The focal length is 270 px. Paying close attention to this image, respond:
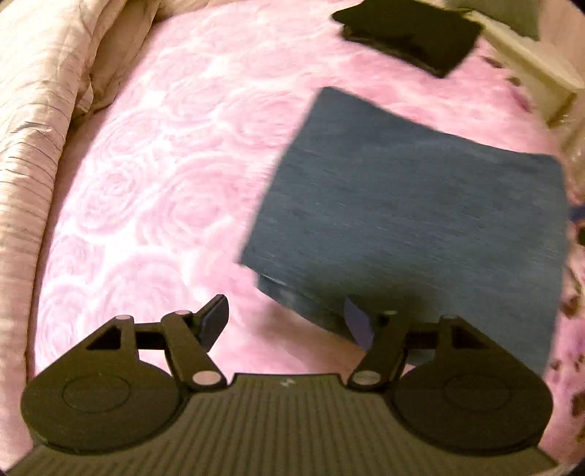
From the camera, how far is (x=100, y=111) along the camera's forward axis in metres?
0.38

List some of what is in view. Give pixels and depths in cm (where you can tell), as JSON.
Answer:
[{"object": "blue cloth", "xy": [421, 220]}, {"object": "pink blanket", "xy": [154, 176], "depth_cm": 31.3}]

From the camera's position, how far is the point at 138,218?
0.29m

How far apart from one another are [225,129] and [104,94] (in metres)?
0.30

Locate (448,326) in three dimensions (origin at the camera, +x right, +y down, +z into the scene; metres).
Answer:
(0.057, 0.030, 0.084)

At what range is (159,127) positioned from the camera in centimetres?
34.5

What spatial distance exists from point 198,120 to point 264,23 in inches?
12.71

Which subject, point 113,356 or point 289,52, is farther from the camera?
point 289,52

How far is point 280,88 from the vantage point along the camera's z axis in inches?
13.63

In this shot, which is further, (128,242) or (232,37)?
(232,37)

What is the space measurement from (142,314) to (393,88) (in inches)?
17.13

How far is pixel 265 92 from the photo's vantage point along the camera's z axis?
1.135 ft

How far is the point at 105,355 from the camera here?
61 mm

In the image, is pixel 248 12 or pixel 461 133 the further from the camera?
pixel 248 12

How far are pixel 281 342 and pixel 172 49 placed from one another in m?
0.60

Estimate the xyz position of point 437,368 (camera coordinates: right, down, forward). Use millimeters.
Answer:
(39, 34, 59)

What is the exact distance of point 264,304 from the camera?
0.24 metres

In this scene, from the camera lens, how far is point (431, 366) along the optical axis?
6.1 centimetres
